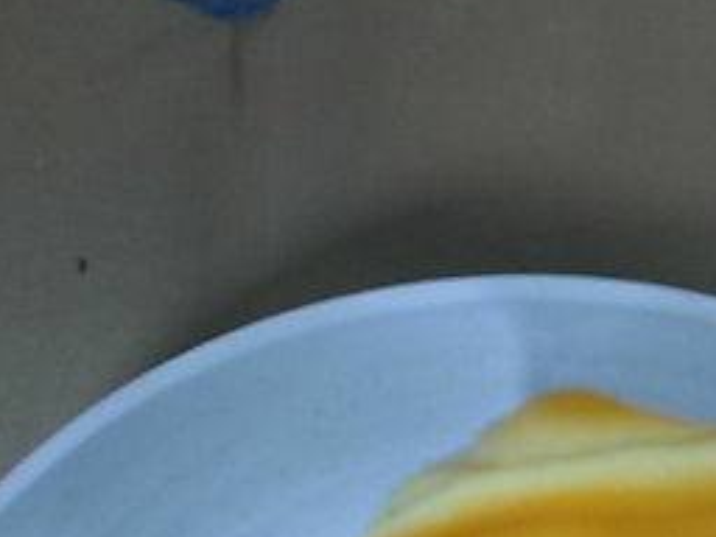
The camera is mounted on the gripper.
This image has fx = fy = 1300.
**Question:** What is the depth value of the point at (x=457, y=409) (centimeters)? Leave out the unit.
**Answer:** 18.0

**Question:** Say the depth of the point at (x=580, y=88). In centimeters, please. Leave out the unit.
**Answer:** 18.4

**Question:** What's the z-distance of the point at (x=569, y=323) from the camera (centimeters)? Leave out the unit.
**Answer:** 17.0

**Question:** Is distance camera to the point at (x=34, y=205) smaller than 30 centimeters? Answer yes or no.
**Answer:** Yes

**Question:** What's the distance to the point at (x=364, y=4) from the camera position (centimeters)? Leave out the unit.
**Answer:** 18.7

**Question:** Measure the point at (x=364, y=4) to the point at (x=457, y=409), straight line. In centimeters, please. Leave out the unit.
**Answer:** 5.8

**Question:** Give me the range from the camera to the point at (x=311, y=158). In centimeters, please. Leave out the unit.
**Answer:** 19.0

